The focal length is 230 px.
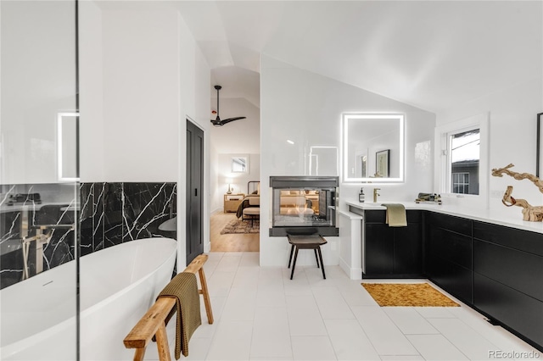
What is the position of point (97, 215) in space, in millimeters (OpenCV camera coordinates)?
(-1840, 373, 2406)

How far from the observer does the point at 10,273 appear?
1.39m

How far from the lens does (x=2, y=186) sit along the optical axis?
4.58 ft

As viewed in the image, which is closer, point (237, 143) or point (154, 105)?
point (154, 105)

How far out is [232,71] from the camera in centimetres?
428

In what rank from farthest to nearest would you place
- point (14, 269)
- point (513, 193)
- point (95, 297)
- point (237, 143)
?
point (237, 143) > point (513, 193) > point (95, 297) > point (14, 269)

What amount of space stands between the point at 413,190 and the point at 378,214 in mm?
1021

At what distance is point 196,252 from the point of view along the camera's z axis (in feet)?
11.4

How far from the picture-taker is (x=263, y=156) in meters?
3.32

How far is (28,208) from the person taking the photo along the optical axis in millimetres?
1583

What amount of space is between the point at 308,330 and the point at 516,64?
2.96 metres

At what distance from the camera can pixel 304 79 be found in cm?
334

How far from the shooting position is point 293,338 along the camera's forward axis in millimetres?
1806

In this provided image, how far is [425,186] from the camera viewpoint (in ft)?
11.1

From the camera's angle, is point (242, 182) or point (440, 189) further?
point (242, 182)

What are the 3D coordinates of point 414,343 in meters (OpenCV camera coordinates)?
(1.10, 1.26, 1.75)

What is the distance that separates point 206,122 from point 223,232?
8.73 feet

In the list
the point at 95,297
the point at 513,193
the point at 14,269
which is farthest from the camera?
the point at 513,193

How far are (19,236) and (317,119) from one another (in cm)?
325

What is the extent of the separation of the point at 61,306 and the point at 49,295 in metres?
0.33

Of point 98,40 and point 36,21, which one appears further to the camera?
point 98,40

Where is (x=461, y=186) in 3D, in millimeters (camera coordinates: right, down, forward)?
(2525, 73, 3008)

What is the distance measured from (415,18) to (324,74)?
1443mm
